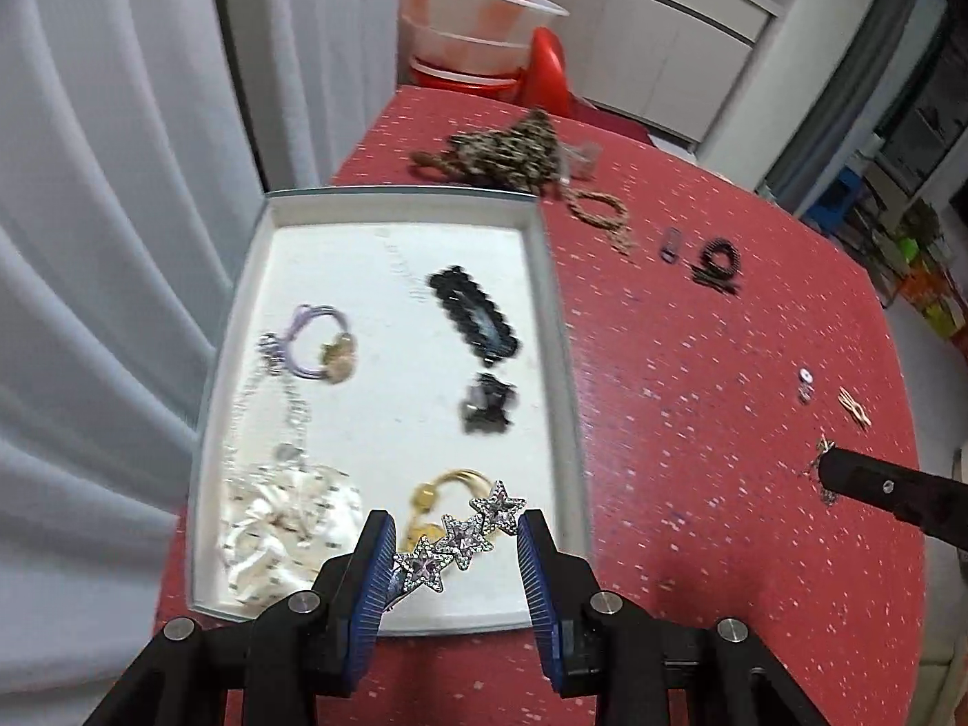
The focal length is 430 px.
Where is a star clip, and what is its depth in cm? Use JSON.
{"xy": [499, 512], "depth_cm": 13.1}
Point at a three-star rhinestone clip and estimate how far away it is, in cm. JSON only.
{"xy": [418, 568], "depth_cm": 12.4}
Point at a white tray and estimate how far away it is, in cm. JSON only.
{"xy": [361, 251], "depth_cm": 29.8}
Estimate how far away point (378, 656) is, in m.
0.204
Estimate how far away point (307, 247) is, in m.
0.295
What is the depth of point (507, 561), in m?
0.228
